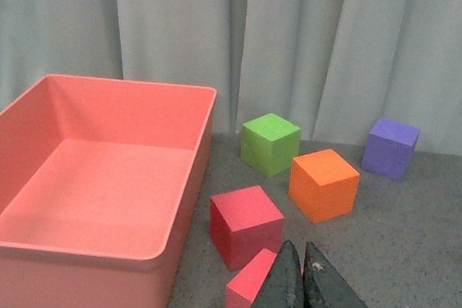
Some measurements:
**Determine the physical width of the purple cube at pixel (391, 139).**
Probably around 6 cm.

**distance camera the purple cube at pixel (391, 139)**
Depth: 60 cm.

